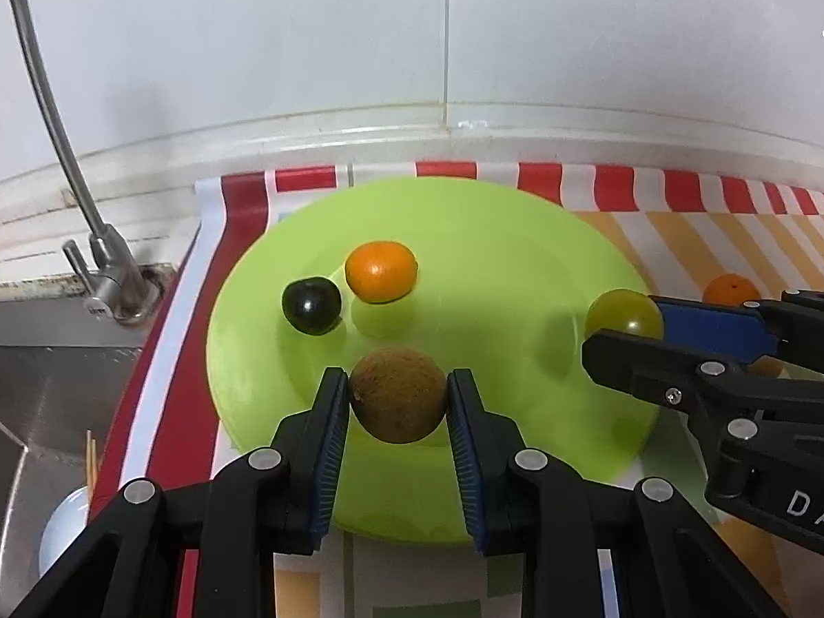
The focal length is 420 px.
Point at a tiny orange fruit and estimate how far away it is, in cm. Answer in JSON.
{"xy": [380, 269], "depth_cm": 20.0}
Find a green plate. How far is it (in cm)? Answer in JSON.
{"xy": [510, 269], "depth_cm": 22.8}
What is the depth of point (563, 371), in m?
0.179
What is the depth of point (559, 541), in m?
0.055
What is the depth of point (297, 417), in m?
0.097
